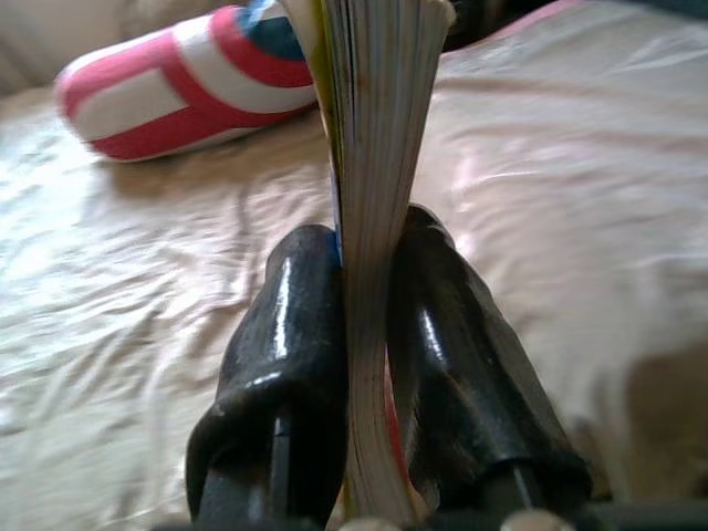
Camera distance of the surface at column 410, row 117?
about 6.7 cm

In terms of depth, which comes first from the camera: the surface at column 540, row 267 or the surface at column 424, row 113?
the surface at column 424, row 113

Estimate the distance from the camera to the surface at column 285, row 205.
about 69.7 cm

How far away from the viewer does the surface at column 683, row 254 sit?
about 32.9 cm

